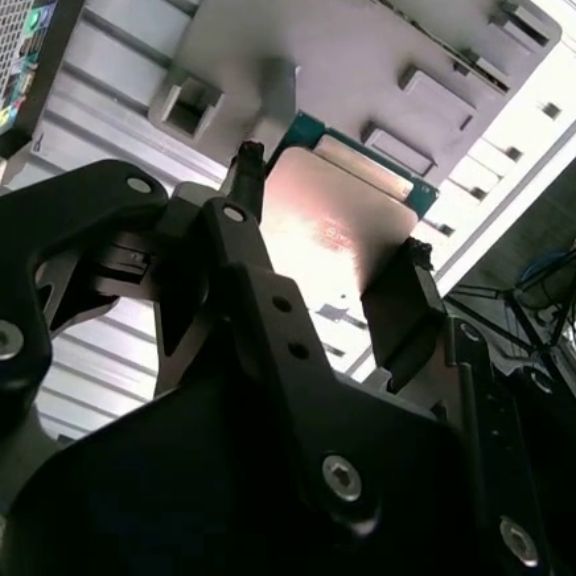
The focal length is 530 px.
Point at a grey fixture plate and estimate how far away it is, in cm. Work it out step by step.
Pixel: (275, 4)
Opposite edges: (184, 39), (534, 69)
Size in the image = √((534 − 184)² + (69 − 39)²) = 351 px
True size ≈ 24.2 cm
Depth = focal length × true size / size in the image = 530 × 24.2 / 351 = 36.5 cm
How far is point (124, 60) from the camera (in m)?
0.367
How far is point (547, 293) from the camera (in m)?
1.408
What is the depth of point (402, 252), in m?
0.146
